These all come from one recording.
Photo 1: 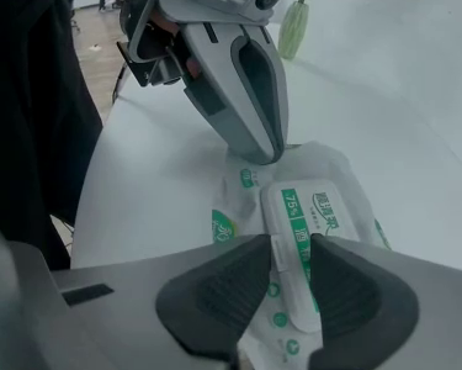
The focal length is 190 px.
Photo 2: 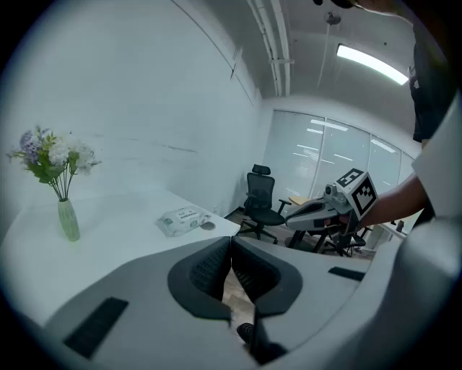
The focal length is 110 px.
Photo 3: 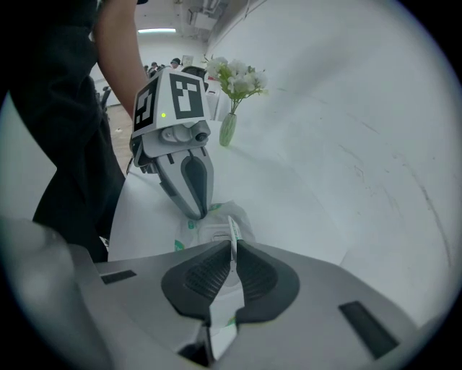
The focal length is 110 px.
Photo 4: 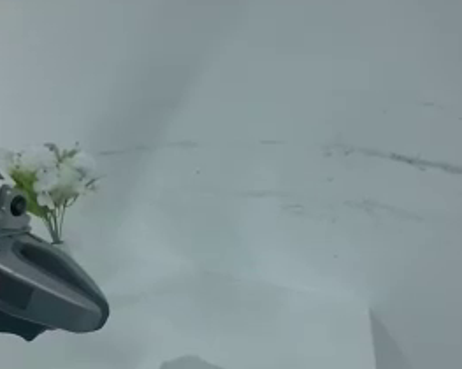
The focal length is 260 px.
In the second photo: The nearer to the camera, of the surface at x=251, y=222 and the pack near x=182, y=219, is the pack near x=182, y=219.
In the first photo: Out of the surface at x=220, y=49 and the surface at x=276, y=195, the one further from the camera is the surface at x=276, y=195.
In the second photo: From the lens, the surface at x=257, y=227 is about 177.2 centimetres away.
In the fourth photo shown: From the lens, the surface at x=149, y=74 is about 73.2 centimetres away.
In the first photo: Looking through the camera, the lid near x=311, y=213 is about 12.9 centimetres away.
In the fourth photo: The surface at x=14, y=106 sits 100.3 centimetres from the camera.
